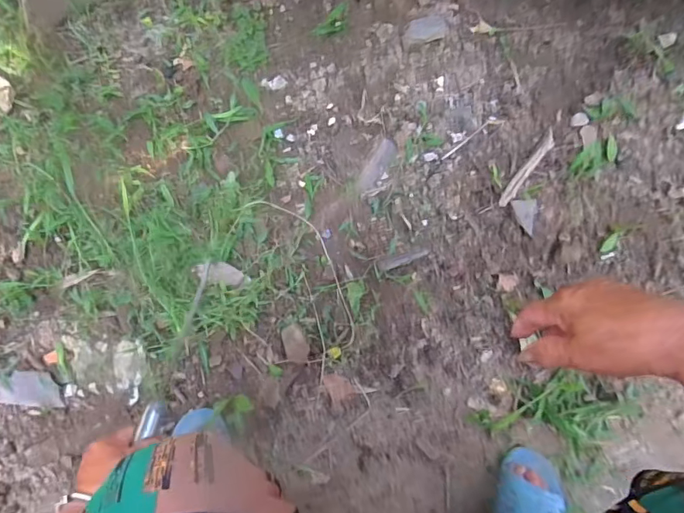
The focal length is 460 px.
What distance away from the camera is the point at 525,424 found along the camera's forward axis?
2.283 feet

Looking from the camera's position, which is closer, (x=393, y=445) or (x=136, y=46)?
(x=393, y=445)

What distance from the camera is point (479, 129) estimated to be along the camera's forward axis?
71.4 cm

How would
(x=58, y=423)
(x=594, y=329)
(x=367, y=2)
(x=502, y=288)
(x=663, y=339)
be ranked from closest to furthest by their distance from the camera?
(x=663, y=339), (x=594, y=329), (x=58, y=423), (x=502, y=288), (x=367, y=2)

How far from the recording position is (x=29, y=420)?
599 millimetres

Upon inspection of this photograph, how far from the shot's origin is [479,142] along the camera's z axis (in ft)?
2.34

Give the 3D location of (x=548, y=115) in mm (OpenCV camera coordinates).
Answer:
(303, -208, 722)

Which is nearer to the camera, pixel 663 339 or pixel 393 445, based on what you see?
pixel 663 339

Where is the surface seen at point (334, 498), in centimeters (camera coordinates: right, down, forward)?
(-1.2, 32.9, 62.4)

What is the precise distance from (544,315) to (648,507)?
0.14 metres

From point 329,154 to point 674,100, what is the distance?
1.740 feet

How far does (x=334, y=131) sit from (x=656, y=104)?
487mm

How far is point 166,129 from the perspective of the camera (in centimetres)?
73.9

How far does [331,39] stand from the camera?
0.81m

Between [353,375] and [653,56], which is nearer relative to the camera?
[353,375]

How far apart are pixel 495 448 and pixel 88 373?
0.57m

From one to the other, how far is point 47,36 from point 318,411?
0.84m

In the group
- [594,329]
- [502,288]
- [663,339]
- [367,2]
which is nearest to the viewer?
[663,339]

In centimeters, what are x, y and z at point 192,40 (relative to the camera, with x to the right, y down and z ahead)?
(-28.3, -40.7, 86.3)

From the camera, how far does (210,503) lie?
0.24 m

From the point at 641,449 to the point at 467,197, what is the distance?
0.44m

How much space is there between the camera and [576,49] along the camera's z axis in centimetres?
77.9

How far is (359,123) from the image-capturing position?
29.15 inches
